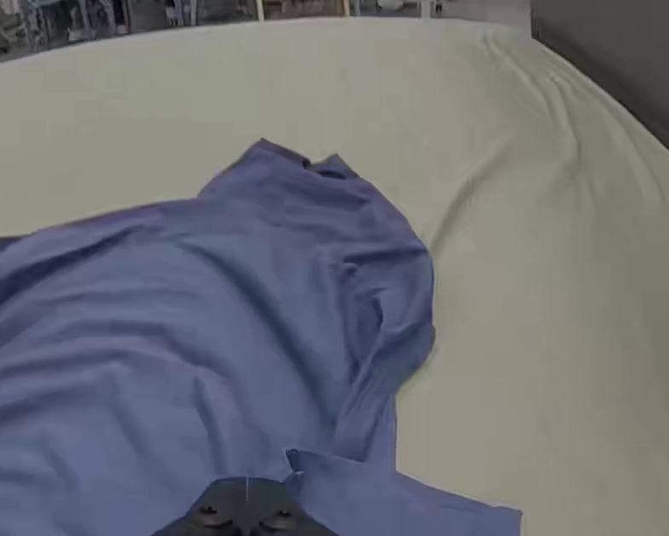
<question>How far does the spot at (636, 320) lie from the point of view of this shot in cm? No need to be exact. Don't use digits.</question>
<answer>forty centimetres</answer>
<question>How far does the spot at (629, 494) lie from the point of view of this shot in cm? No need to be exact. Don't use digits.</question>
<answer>twenty-eight centimetres</answer>
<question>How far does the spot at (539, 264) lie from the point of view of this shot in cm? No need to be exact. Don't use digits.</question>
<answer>forty-six centimetres</answer>
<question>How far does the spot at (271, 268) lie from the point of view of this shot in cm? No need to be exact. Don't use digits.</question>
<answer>forty-one centimetres</answer>
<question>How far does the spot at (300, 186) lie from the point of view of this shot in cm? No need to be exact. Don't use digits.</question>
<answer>fifty centimetres</answer>
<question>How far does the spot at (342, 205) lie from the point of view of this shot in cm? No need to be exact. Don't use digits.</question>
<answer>forty-eight centimetres</answer>
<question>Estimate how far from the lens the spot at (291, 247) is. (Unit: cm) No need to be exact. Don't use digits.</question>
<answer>forty-three centimetres</answer>
